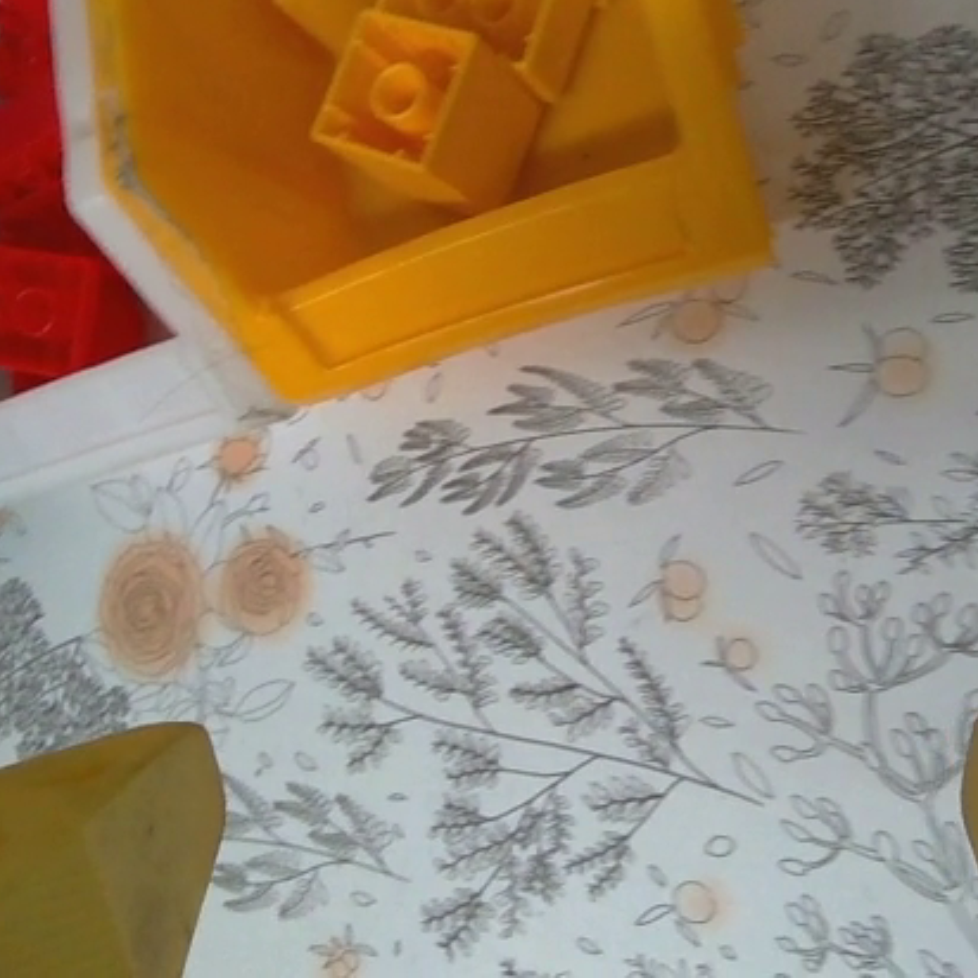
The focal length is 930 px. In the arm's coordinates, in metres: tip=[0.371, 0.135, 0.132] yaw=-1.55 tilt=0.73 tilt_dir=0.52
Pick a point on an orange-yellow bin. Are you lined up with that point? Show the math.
Orange-yellow bin: at (504, 281)
Spot straight below the gripper: (802, 662)
Gap right in the image ≈ -0.050 m
Gap up in the image ≈ 0.080 m
Image right, in the arm's axes = (cos(yaw), sin(yaw)) = (cos(-1.55), sin(-1.55)) = (0.021, -1.000)
Image up, in the arm's axes = (-sin(yaw), cos(yaw)) = (1.000, 0.021)
Move = gap right × image right + gap up × image up = -0.050 × (0.021, -1.000) + 0.080 × (1.000, 0.021) = (0.079, 0.052) m
New position = tip + move = (0.371, 0.135) + (0.079, 0.052) = (0.450, 0.187) m
Distance to move = √(0.079² + 0.052²) = 0.095 m
Lined up (within 0.02 m)? 0.095 ≥ 0.02, so no
